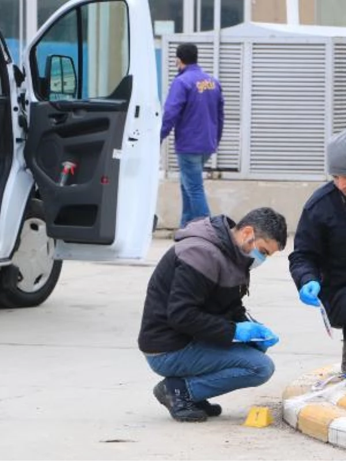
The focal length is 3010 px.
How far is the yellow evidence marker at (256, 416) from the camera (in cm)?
1372.0
